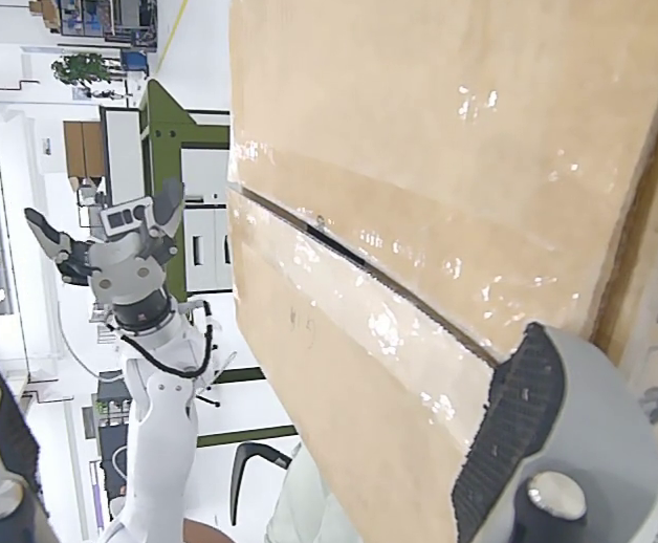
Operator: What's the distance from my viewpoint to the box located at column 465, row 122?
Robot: Approximately 130 mm.
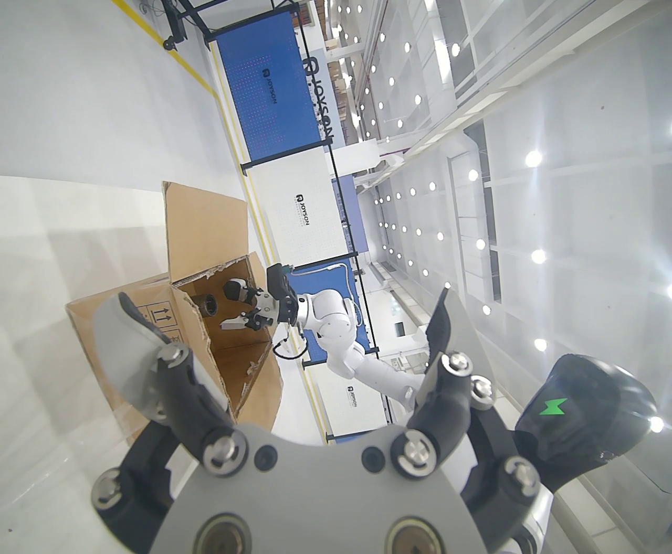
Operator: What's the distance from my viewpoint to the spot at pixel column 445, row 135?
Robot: Approximately 5277 mm.
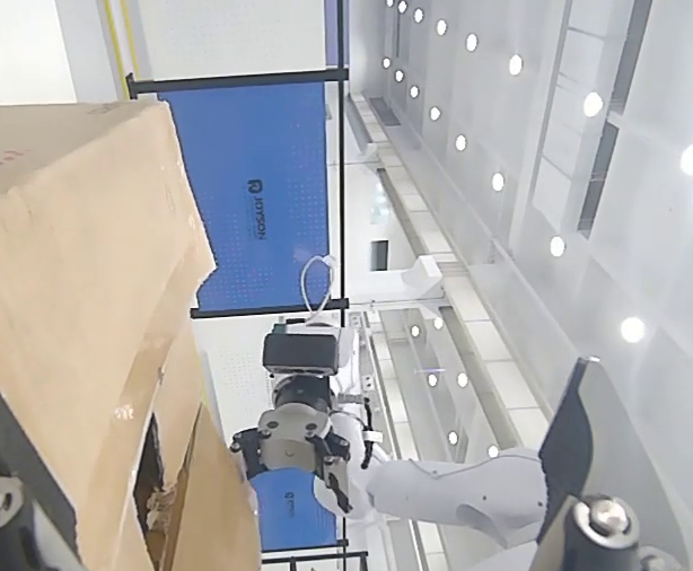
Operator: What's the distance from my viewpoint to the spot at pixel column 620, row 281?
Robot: Approximately 5339 mm.
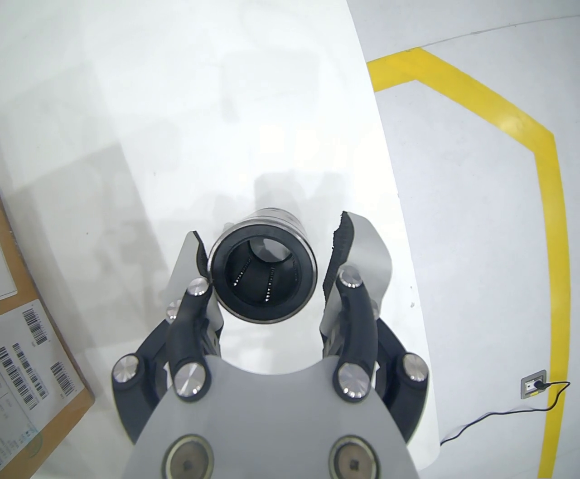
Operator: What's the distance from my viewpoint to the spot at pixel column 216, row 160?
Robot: Approximately 156 mm.
